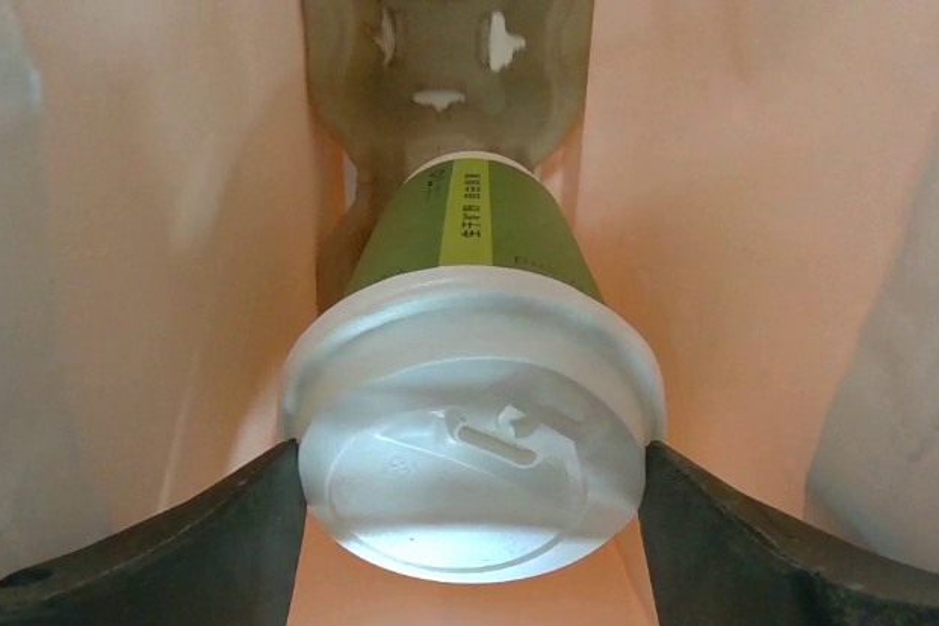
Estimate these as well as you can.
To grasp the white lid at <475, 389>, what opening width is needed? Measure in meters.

0.079m

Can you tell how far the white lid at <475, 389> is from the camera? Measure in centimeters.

12.2cm

